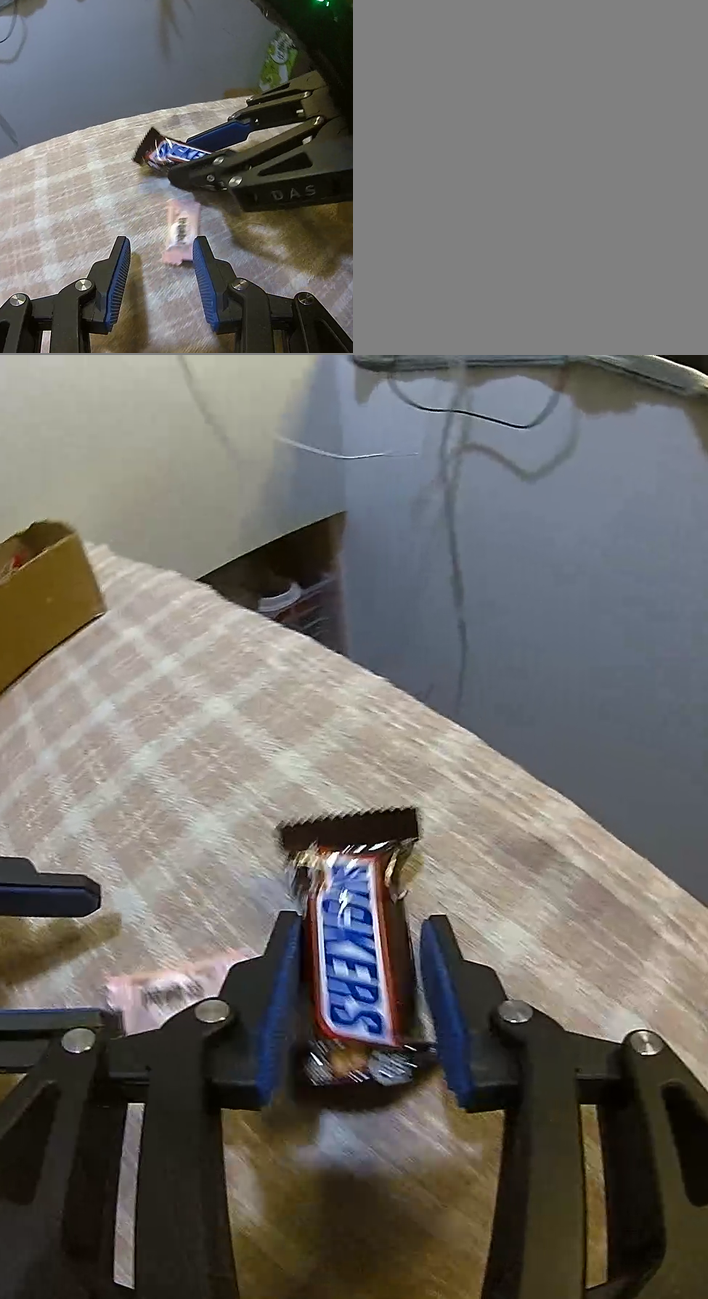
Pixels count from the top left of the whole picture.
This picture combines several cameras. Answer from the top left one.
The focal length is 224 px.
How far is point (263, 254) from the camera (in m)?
0.138
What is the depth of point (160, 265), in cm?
13.3
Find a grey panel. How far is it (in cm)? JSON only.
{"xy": [93, 70], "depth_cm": 51.8}
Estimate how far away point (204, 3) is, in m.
0.478
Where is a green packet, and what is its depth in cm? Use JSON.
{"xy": [276, 64], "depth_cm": 65.3}
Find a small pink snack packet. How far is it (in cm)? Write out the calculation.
Pixel: (180, 230)
Edge pixels: (167, 231), (199, 234)
Span in pixels = √((199 - 167)² + (234 - 231)²) = 32 px
Actual span ≈ 2.1 cm
Depth = focal length × actual span / span in pixels = 224 × 2.1 / 32 = 14.7 cm
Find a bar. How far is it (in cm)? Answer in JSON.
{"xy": [165, 154], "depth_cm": 16.7}
